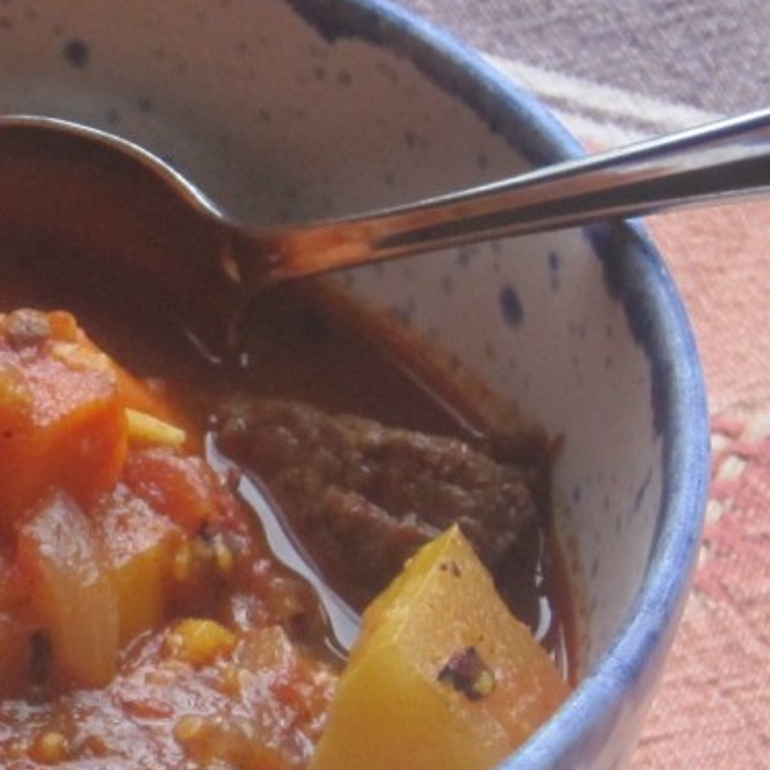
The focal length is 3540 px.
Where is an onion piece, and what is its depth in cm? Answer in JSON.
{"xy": [71, 590], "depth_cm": 31.7}
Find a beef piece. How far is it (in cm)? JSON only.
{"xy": [379, 491], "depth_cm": 33.8}
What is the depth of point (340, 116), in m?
0.359
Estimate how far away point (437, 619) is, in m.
0.309
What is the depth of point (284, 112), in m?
0.364
